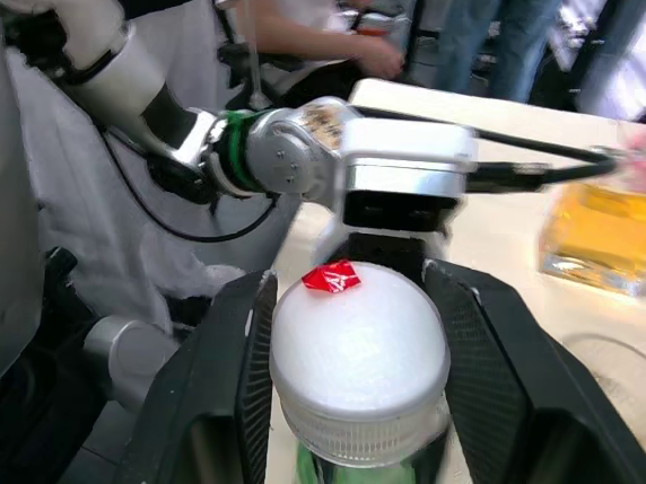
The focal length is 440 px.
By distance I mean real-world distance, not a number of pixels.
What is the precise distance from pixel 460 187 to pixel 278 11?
0.939 m

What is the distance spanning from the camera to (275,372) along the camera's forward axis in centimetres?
8.6

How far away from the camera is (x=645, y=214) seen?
36.5cm

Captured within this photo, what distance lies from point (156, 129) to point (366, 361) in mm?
300

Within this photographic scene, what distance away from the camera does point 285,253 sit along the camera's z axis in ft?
1.337

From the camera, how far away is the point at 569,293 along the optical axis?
408 mm

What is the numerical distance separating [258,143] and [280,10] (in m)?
0.760

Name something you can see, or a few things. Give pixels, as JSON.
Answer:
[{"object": "table", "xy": [502, 257]}]

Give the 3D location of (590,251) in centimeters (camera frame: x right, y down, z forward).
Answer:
(24.1, 0.8, 40.0)

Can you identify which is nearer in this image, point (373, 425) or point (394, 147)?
point (373, 425)

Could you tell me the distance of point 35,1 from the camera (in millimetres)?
241

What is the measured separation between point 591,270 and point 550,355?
408mm

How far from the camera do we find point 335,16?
1012mm

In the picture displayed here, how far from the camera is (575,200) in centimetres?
39.4

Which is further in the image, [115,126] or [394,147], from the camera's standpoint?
[115,126]

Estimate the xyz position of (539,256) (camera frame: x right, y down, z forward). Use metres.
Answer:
(0.214, 0.015, 0.439)

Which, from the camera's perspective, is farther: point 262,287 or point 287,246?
point 287,246

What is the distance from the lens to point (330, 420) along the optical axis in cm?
8.0
